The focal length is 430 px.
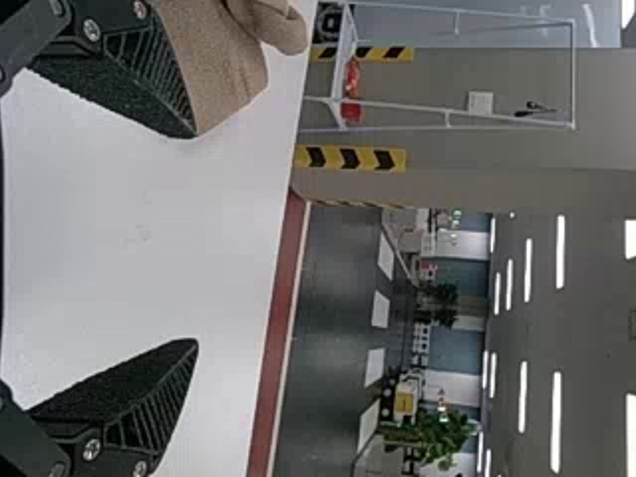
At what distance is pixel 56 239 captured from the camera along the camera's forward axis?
0.292 meters

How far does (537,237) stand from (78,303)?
28.386ft

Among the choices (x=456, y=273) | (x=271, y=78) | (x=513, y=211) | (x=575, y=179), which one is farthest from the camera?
(x=456, y=273)

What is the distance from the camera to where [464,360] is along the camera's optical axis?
44.038ft

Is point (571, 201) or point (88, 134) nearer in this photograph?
point (88, 134)

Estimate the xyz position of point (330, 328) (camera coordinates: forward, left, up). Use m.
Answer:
(4.275, -0.139, -0.891)

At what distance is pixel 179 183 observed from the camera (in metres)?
0.412

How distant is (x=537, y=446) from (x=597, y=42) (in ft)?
20.814

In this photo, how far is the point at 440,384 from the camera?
13435mm

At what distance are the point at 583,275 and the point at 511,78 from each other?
380.7 centimetres

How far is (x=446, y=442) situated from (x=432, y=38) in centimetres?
797.4

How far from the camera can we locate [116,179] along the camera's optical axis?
1.104 ft

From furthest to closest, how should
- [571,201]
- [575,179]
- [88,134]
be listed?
[571,201] > [575,179] > [88,134]

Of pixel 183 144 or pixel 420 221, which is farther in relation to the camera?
pixel 420 221

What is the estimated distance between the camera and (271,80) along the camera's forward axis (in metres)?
0.583

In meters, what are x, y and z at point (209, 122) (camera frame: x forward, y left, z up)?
(0.413, 0.099, 0.108)

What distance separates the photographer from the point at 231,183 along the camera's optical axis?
0.504 meters

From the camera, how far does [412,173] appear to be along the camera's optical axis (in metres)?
2.350

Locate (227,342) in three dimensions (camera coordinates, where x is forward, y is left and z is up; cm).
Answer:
(52.1, 10.4, -12.2)

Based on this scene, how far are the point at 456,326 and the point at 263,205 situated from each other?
14225 mm

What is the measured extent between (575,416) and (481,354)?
8961mm

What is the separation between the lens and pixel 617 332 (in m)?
3.810

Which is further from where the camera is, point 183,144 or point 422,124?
point 422,124
